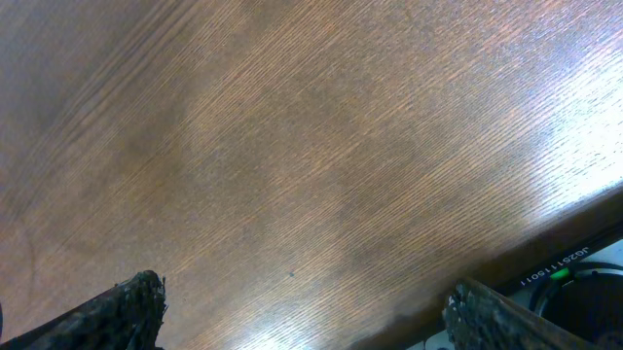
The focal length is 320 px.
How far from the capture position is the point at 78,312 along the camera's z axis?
0.067m

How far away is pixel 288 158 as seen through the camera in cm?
26.4

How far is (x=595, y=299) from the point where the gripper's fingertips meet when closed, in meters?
0.164

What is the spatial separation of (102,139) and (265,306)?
232 mm

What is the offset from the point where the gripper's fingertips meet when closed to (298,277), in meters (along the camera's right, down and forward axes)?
(-0.009, 0.055, 0.179)

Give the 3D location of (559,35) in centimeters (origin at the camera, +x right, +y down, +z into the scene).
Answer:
(16.2, -9.0, 20.3)

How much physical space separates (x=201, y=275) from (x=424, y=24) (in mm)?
286

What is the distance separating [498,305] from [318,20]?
0.231m

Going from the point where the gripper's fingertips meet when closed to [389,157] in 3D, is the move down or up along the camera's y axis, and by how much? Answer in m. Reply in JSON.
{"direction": "up", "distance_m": 0.048}

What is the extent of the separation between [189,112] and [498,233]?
0.271 meters

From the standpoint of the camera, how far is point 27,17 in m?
0.330

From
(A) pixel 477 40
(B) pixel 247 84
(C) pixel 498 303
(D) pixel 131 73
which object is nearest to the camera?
(C) pixel 498 303

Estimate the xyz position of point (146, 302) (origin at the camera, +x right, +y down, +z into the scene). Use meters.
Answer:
(-0.045, 0.035, 0.086)

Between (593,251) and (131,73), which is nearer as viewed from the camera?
(593,251)

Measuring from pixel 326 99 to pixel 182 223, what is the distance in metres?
0.179

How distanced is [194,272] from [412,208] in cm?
21.1

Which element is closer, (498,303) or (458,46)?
(498,303)

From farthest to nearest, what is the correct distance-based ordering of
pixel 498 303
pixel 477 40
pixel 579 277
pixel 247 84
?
pixel 247 84, pixel 477 40, pixel 579 277, pixel 498 303

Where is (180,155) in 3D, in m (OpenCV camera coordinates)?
(-0.119, -0.018, 0.293)

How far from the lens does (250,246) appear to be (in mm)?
283

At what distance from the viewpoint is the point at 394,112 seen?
0.236 metres

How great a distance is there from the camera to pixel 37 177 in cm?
35.1

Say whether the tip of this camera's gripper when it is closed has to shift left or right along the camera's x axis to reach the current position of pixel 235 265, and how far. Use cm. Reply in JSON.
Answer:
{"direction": "left", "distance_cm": 6.7}

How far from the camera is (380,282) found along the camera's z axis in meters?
0.254

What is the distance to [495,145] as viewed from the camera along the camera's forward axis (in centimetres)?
22.0

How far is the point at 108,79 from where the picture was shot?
0.307 meters
